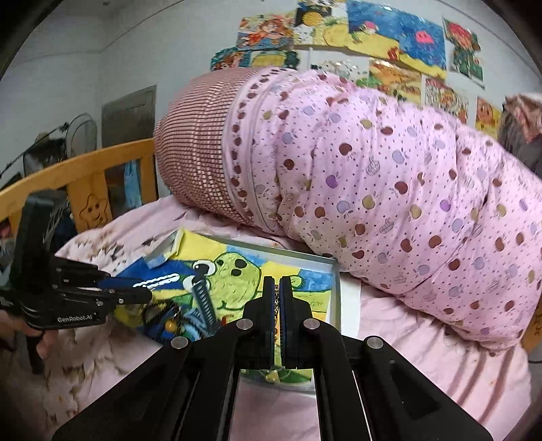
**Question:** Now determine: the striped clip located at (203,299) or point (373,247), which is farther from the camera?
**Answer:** point (373,247)

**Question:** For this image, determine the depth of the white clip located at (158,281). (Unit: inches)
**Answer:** ~13.2 inches

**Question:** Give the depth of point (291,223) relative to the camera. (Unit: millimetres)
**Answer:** ~371 millimetres

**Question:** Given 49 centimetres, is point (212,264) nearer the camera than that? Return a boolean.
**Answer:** true

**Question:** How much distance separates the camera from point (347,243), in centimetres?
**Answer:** ~32.2 centimetres

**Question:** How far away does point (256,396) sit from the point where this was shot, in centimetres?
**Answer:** ~19.1 centimetres

